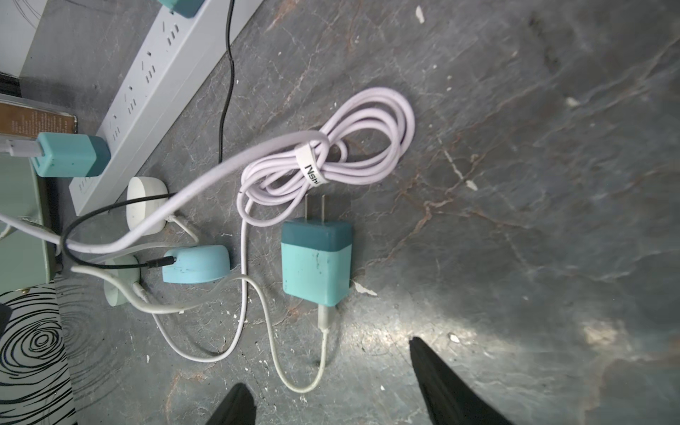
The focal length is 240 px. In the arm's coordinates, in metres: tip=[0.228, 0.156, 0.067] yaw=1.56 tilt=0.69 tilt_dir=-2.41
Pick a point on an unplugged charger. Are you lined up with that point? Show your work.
Unplugged charger: at (316, 261)
Spot straight below the gripper: (390, 297)
Offset right in the image: about -0.039 m
Offset up in the image: about 0.023 m
Image right, in the arm's axes = (cos(yaw), sin(yaw)) = (cos(1.56), sin(1.56)) = (0.011, 1.000)
Image up, in the arm's axes = (-sin(yaw), cos(yaw)) = (-1.000, 0.011)
Move = offset right * image right + offset up * image up = -0.039 * (0.011, 1.000) + 0.023 * (-1.000, 0.011) = (-0.023, -0.039) m
Goal = tip + move = (0.228, 0.156) + (-0.023, -0.039) = (0.205, 0.117) m
Length of the move = sqrt((-0.023)^2 + (-0.039)^2) = 0.045 m
Lined up (within 0.02 m)? 0.045 >= 0.02, so no
